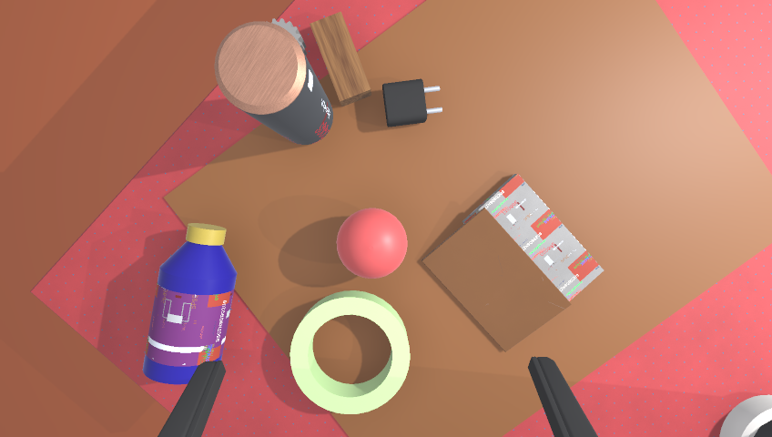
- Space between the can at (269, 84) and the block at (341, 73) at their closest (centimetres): 0.9
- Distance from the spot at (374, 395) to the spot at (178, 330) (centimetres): 17.5
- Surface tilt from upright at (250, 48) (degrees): 90
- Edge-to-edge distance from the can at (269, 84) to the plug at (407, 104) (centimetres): 4.8
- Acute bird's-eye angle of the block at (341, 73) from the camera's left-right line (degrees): 69
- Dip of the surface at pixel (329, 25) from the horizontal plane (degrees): 0
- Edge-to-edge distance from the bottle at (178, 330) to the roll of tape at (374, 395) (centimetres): 5.8
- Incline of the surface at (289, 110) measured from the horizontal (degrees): 89
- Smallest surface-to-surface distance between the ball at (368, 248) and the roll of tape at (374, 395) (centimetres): 2.1
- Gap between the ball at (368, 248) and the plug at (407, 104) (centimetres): 7.5
